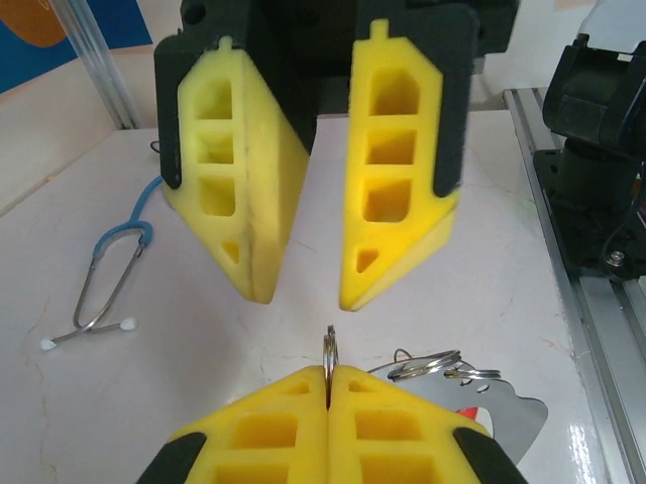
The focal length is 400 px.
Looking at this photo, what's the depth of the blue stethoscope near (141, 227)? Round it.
~48 cm

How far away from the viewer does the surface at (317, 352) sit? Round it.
~31 cm

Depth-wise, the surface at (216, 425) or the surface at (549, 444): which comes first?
the surface at (216, 425)

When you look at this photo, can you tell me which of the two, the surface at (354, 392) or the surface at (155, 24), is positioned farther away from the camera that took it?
the surface at (155, 24)

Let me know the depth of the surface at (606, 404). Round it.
~25 cm

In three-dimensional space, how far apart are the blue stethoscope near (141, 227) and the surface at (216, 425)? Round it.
~46 cm

